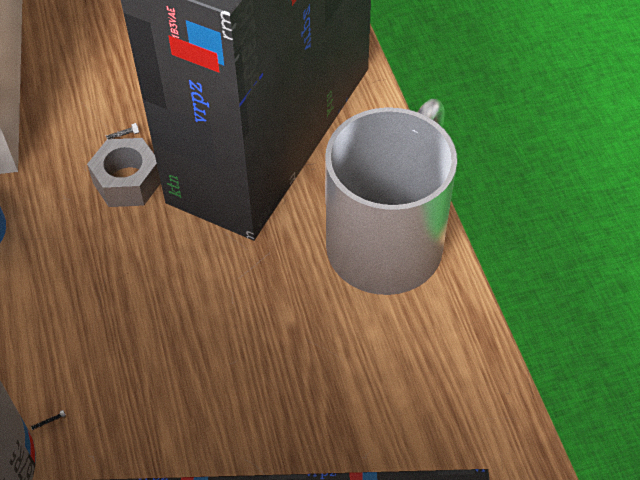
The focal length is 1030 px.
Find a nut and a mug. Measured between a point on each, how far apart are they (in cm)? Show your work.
Nut: pixel (118, 160), depth ≈ 65.9 cm
Mug: pixel (389, 175), depth ≈ 62.7 cm
Difference across the image ≈ 17.1 cm
Depth difference = 65.9 − 62.7 = 3.2 cm
Total distance = √(difference across the image² + depth difference²) = √(17.1² + 3.2²) = 17.4 cm
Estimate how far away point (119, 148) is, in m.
0.65
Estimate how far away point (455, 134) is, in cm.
178.0
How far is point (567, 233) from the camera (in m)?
1.66
